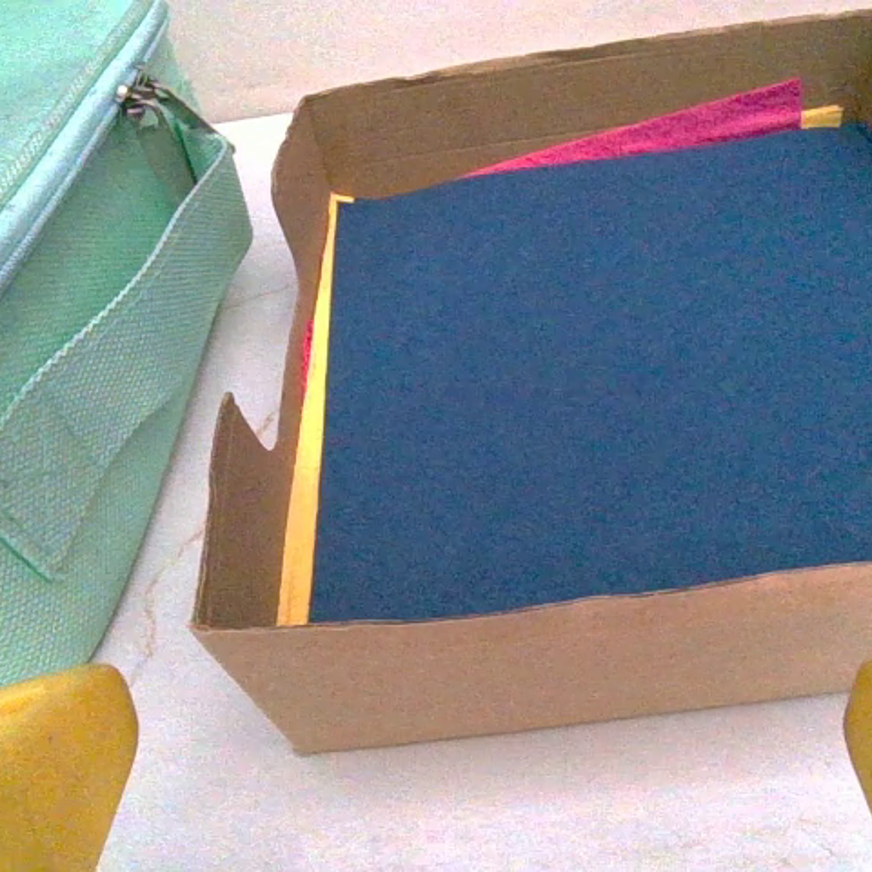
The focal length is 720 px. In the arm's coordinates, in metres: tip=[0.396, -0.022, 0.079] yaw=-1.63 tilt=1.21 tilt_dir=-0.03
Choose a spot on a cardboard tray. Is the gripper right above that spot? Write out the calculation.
Cardboard tray: at (620, 640)
Where the gripper would land: (518, 836)
Offset right in the image ~ 0.020 m
Offset up in the image ~ 0.018 m
Image right, in the arm's axes = (cos(yaw), sin(yaw)) = (cos(-1.63), sin(-1.63)) = (-0.059, -0.998)
Image up, in the arm's axes = (-sin(yaw), cos(yaw)) = (0.998, -0.059)
Move = offset right * image right + offset up * image up = 0.020 * (-0.059, -0.998) + 0.018 * (0.998, -0.059) = (0.017, -0.021) m
Goal = tip + move = (0.396, -0.022) + (0.017, -0.021) = (0.413, -0.043) m
Length of the move = sqrt(0.017**2 + (-0.021)**2) = 0.027 m
Lined up (within 0.02 m)? 0.027 >= 0.02, so no
